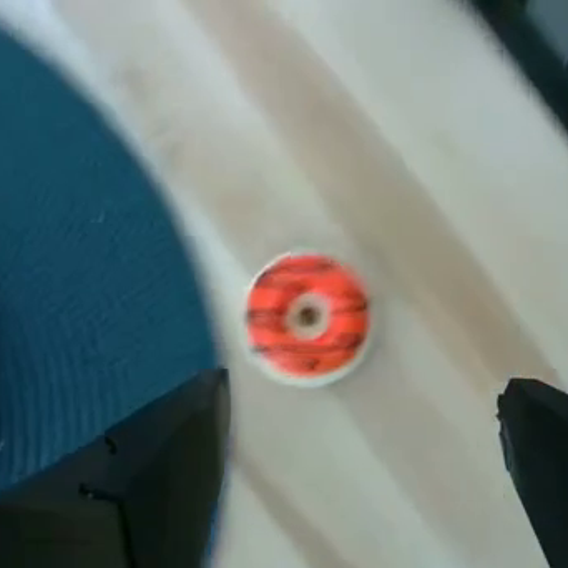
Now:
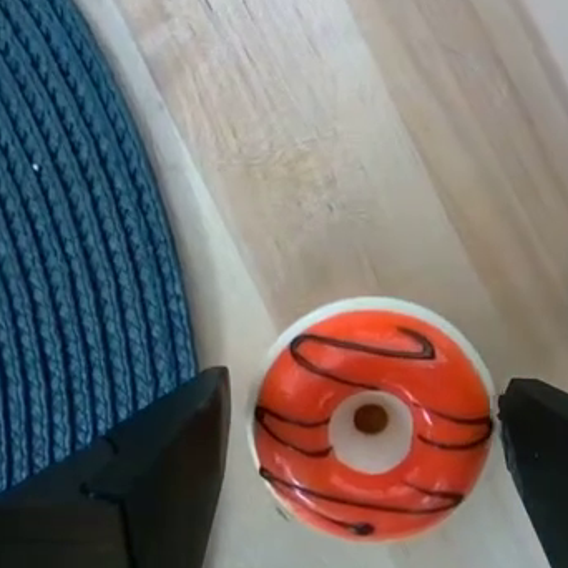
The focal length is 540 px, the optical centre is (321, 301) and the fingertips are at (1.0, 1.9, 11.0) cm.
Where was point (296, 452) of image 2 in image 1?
[269, 331]
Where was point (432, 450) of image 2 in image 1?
[340, 318]
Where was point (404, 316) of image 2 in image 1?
[314, 256]
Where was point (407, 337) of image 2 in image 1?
[317, 263]
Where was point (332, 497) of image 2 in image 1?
[293, 350]
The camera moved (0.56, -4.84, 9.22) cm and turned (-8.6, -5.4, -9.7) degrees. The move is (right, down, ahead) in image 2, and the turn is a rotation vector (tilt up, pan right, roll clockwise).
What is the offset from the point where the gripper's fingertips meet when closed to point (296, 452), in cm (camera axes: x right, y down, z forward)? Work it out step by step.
In image 1: (269, 331)
Lens distortion: small
Corrected for the turn = (269, 331) rotated by (8.6, 5.4, 9.7) degrees = (322, 245)
Disparity in y = 245 - 452 = -207 px
Pixels from centre = 245 - 301 = -56 px
Depth = (focal length × move down - pixels from centre × move ahead) / disparity = (540 × (-4.84) - (-56) × 9.22) / (-207) = (-2613.6 - (-516.32)) / (-207) = -2097.28 / (-207) = 10.1 cm
Right of the camera = (x - centre x) × depth / focal length = (296 - 321) × 10.1 / 540 = -0.5 cm
Down from the camera = (y - centre y) × depth / focal length = (452 - 301) × 10.1 / 540 = 2.8 cm
From the fingertips = (right, down, depth) - fingertips = (-0.5, 2.8, 10.1) - (1.0, 1.9, 11.0) = (-1.5, 0.9, -0.9) cm
Between the fingers? yes
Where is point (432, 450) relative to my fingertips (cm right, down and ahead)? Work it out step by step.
In image 1: (340, 318)
Lens distortion: small
Corrected for the turn = (340, 318) rotated by (8.6, 5.4, 9.7) degrees = (395, 244)
Disparity in y = 244 - 450 = -206 px
Pixels from centre = 244 - 301 = -57 px
Depth = (focal length × move down - pixels from centre × move ahead) / disparity = (540 × (-4.84) - (-57) × 9.22) / (-206) = (-2613.6 - (-525.54)) / (-206) = -2088.06 / (-206) = 10.1 cm
Right of the camera = (x - centre x) × depth / focal length = (432 - 321) × 10.1 / 540 = 2.1 cm
Down from the camera = (y - centre y) × depth / focal length = (450 - 301) × 10.1 / 540 = 2.8 cm
From the fingertips = (right, down, depth) - fingertips = (2.1, 2.8, 10.1) - (1.0, 1.9, 11.0) = (1.1, 0.9, -0.9) cm
Between the fingers? yes
